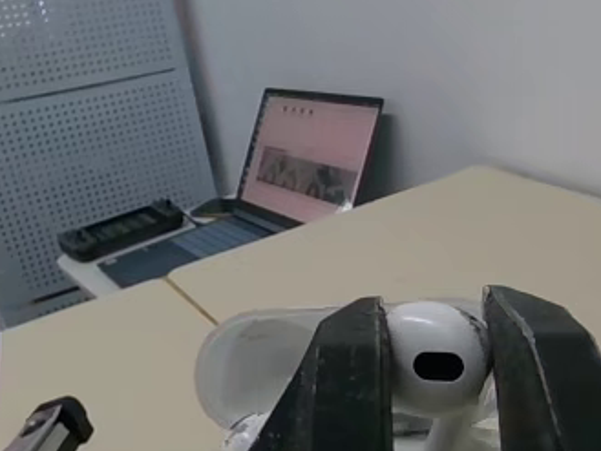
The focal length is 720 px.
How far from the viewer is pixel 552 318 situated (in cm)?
8.1

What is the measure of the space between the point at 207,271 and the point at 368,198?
42.7 centimetres

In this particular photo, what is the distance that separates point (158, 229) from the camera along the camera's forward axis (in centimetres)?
127.9

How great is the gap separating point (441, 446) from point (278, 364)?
3.0cm

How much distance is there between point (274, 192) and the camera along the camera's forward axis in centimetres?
114.9

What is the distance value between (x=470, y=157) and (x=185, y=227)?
0.591 meters

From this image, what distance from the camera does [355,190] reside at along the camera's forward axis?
3.201 ft

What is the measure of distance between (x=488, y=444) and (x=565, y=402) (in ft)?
0.121

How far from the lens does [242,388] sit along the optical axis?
12.0 cm

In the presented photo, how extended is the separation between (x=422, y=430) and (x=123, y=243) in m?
1.195

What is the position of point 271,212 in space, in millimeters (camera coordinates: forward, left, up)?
(1147, 46, 19)

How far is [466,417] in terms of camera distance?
0.095 m

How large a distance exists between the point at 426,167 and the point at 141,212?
0.593 meters

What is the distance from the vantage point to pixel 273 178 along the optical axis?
45.81 inches

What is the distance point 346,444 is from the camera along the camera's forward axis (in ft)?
0.214

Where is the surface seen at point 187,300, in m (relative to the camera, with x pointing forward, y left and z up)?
(0.669, 0.104, -0.070)

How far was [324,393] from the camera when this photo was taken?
7.2cm

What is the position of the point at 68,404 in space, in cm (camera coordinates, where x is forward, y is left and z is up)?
(18.2, 5.7, -4.5)
